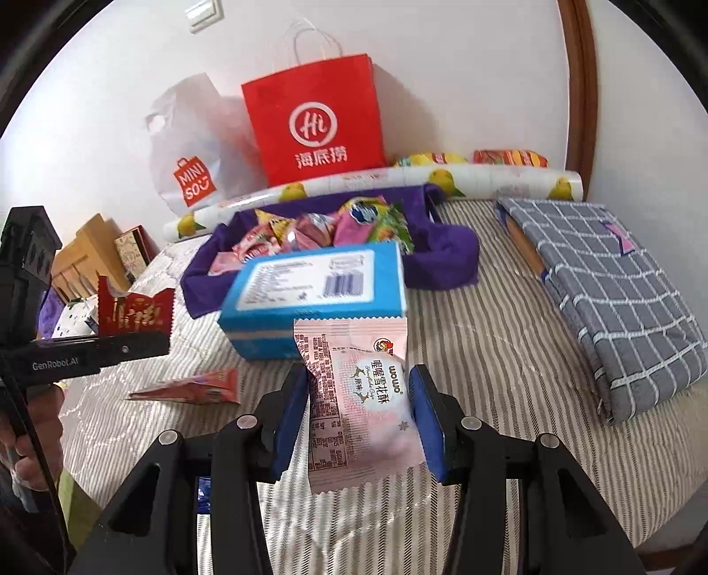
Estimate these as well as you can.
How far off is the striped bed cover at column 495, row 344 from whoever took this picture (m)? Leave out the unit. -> 0.215
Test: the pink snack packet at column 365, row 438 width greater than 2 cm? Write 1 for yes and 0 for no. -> 1
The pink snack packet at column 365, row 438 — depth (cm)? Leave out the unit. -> 10.0
